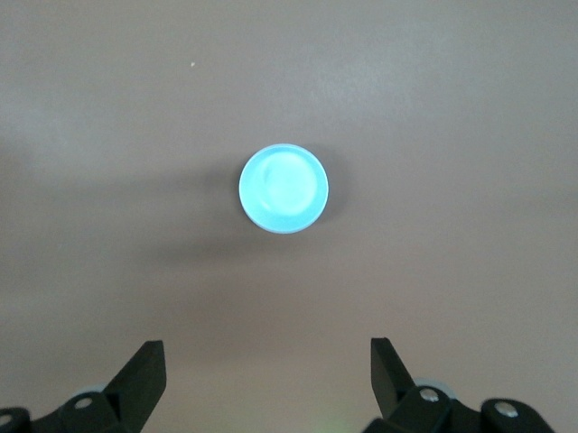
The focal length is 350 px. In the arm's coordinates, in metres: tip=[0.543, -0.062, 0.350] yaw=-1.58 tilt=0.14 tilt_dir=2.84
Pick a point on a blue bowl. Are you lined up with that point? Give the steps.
Blue bowl: pixel (283, 190)
Going straight down, the gripper lands at: (290, 198)
Error right in the image ≈ -0.011 m
Error up in the image ≈ 0.012 m
Image right, in the arm's axes = (cos(yaw), sin(yaw)) = (cos(-1.58), sin(-1.58)) = (-0.009, -1.000)
Image up, in the arm's axes = (-sin(yaw), cos(yaw)) = (1.000, -0.009)
Move = error right × image right + error up × image up = -0.011 × (-0.009, -1.000) + 0.012 × (1.000, -0.009) = (0.012, 0.011) m
Goal = tip + move = (0.543, -0.062) + (0.012, 0.011) = (0.555, -0.051) m
Distance to move = √(0.012² + 0.011²) = 0.016 m
Lined up (within 0.02 m)? 0.016 < 0.02, so yes
